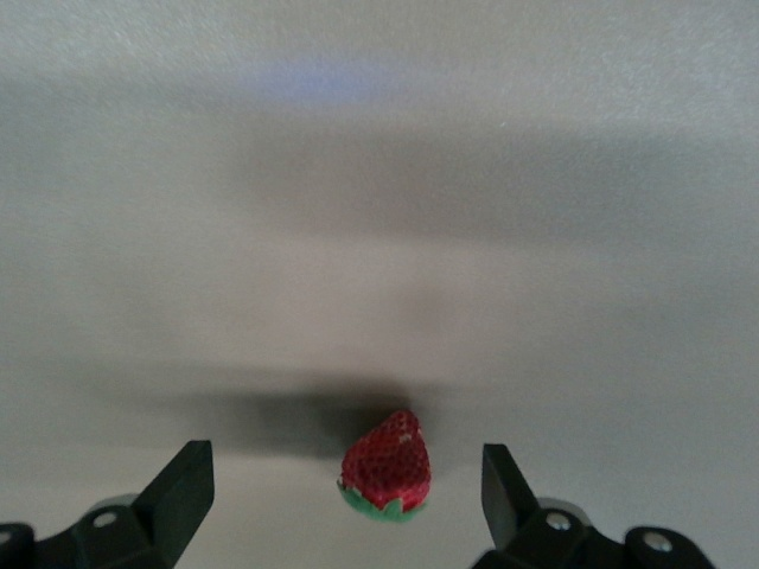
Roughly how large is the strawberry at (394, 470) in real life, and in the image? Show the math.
Physical size ≈ 3.2 cm
Endpoints: (351, 504), (425, 447)
Apparent size = √((425 − 351)² + (504 − 447)²) = 93 px
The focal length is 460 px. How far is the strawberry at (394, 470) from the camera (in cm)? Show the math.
Depth = focal length × physical size / apparent size = 460 × 3.2 / 93 = 15.8 cm
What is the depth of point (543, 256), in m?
0.151
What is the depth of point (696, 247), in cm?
15.2
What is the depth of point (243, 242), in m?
0.145
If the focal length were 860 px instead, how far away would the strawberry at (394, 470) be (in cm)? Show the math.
Depth = focal length × physical size / apparent size = 860 × 3.2 / 93 = 29.6 cm
